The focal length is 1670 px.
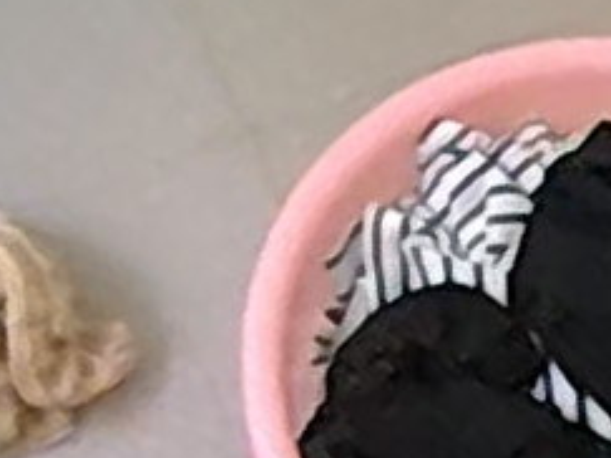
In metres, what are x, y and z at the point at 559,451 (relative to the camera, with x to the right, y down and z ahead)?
(0.122, 0.107, 0.796)

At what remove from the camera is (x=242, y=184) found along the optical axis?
111.7 centimetres

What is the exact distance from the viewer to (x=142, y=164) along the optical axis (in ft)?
3.720

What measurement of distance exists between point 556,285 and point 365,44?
35.8 cm

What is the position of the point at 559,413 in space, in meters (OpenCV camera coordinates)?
(0.122, 0.088, 0.796)

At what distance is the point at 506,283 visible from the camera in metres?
0.818

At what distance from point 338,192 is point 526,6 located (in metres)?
0.344

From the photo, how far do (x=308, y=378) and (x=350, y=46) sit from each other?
1.070 feet

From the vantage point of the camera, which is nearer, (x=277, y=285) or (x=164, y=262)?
(x=277, y=285)

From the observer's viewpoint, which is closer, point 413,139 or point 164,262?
point 413,139

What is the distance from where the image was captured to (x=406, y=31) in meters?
1.123

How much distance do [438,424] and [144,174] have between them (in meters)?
0.401

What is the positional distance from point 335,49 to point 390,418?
38.7cm

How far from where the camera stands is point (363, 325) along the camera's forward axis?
83.6cm

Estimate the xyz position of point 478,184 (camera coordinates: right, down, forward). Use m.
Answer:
(0.089, -0.023, 0.857)

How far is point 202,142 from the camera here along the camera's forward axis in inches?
44.47

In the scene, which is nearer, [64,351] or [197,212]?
[64,351]

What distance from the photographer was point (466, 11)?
113.2 centimetres

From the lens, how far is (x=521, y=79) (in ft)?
2.904

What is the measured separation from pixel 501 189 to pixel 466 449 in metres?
0.142

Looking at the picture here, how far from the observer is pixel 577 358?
79.9 cm
